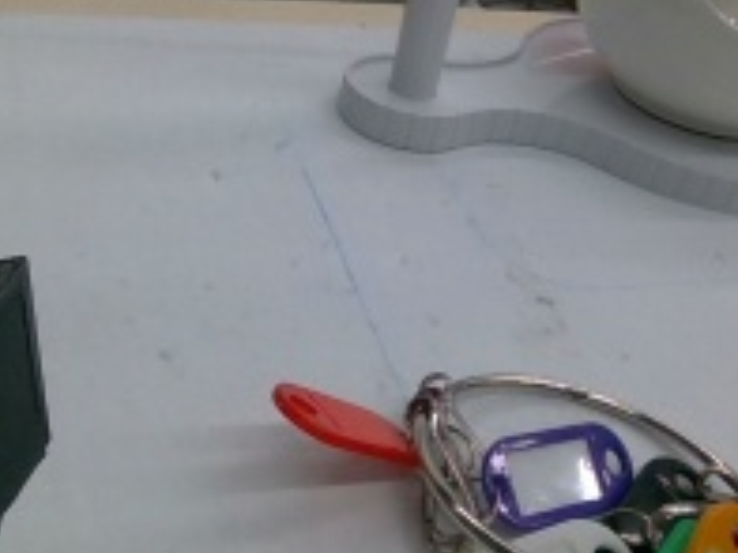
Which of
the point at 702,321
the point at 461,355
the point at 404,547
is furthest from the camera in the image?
the point at 702,321

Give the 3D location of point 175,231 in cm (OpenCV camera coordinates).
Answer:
(-6.3, -1.5, 26.4)

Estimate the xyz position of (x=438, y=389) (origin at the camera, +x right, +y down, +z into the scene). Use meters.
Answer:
(0.018, 0.029, 0.211)

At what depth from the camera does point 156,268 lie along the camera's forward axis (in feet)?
0.81

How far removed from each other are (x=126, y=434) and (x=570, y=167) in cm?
21.7

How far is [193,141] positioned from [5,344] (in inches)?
9.29

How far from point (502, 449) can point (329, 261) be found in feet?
0.30

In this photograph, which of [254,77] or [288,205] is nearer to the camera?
[288,205]

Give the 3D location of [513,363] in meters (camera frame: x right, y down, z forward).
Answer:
(0.043, 0.025, 0.243)

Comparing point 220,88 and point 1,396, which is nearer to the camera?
point 1,396

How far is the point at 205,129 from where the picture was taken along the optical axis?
31.5 centimetres

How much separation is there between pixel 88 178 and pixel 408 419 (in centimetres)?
14.7

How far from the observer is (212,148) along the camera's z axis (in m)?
0.30

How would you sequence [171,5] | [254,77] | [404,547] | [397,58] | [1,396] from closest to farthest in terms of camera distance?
[1,396] < [404,547] < [397,58] < [254,77] < [171,5]

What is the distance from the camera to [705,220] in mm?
325

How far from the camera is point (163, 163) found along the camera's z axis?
29.2cm

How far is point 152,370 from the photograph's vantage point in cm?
21.8

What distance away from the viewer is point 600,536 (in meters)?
0.19

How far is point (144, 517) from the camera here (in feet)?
0.60

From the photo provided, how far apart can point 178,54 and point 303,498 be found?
23.3cm

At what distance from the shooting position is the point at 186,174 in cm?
28.9

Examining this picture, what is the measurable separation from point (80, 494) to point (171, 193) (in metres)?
0.12

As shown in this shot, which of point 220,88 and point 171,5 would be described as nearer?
point 220,88
